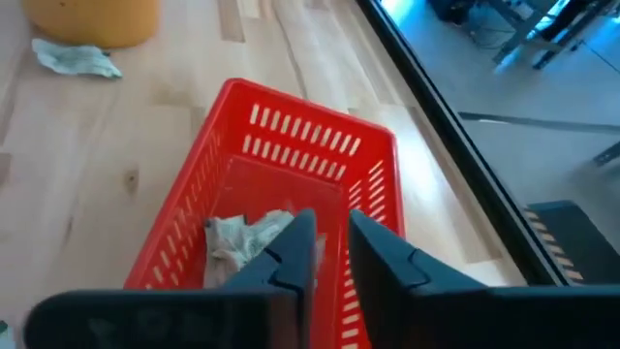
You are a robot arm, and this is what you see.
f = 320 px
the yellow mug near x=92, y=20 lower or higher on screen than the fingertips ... Higher
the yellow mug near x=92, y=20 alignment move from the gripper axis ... 18 cm left; 8 cm up
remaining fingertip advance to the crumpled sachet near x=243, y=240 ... 5 cm
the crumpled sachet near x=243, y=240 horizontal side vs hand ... Left
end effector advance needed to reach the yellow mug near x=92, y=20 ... 17 cm
